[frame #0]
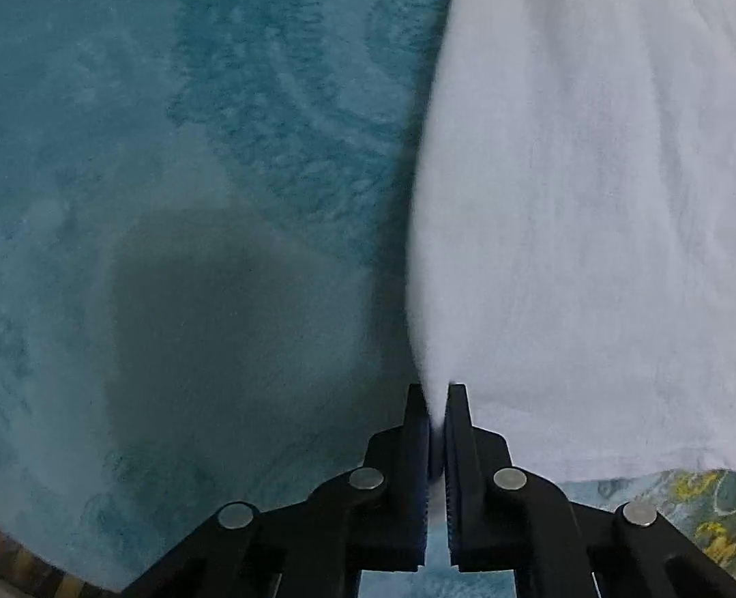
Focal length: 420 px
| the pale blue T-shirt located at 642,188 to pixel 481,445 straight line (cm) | 9.5 |
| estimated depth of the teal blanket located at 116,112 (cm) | 11.7 |
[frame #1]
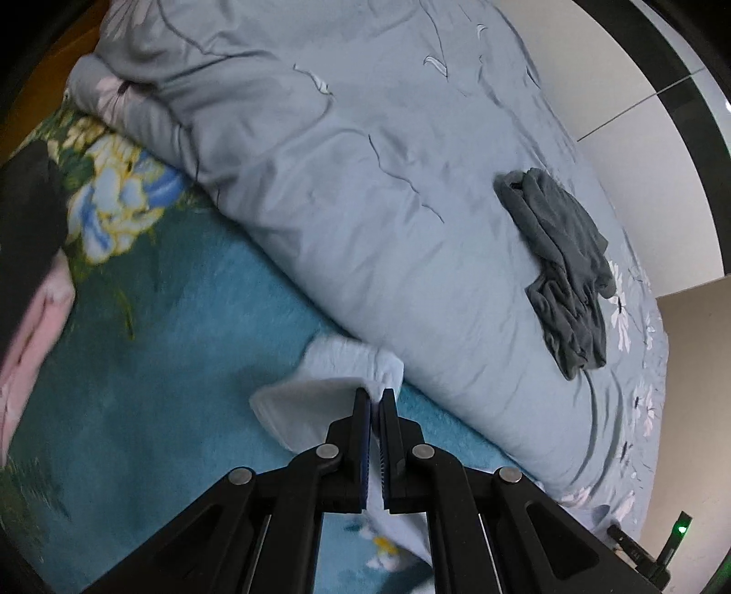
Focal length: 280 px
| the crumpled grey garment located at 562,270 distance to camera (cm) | 29.5 |
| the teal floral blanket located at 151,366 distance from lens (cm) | 17.7 |
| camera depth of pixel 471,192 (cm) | 28.0 |
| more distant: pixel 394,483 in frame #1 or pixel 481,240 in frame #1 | pixel 481,240 in frame #1 |
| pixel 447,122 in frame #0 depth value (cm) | 10.6 |
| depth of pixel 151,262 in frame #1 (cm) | 18.8 |
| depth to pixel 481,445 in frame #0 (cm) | 9.0 |
